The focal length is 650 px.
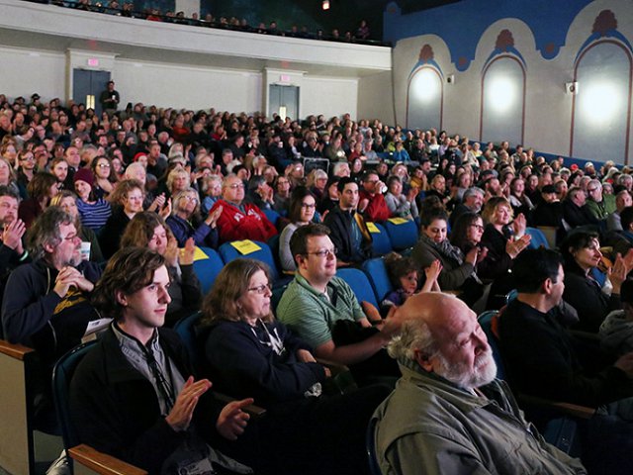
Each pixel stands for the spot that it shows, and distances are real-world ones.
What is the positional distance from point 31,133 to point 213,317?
294 inches

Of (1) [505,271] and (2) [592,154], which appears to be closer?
(1) [505,271]

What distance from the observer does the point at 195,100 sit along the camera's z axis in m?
16.6

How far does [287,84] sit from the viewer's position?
56.9 ft

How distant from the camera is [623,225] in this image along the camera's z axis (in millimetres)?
5422

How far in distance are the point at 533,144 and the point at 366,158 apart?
5.01 metres

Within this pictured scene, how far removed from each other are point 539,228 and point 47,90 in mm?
11853

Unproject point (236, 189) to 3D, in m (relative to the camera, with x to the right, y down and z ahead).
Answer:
(-0.60, -0.36, 4.89)

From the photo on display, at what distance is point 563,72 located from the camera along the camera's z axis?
45.6 ft

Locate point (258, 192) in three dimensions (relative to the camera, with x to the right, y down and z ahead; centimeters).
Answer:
(-53, -41, 598)

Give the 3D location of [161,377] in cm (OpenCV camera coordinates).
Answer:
(-46, 41, 192)

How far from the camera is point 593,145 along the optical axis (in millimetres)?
13312

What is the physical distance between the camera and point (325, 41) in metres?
16.3

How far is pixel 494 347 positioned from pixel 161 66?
49.2ft

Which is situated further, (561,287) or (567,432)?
(561,287)

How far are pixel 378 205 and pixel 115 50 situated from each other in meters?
10.5

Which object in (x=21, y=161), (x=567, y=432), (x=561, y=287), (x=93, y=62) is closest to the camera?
(x=567, y=432)

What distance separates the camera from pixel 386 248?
5426 millimetres

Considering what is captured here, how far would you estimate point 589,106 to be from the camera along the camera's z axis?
13.4 metres

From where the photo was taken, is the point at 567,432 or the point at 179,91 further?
the point at 179,91

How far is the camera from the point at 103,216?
183 inches

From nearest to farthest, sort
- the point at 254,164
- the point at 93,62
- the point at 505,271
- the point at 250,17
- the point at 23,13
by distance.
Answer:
the point at 505,271, the point at 254,164, the point at 23,13, the point at 93,62, the point at 250,17

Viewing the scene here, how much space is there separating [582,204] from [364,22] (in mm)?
12631
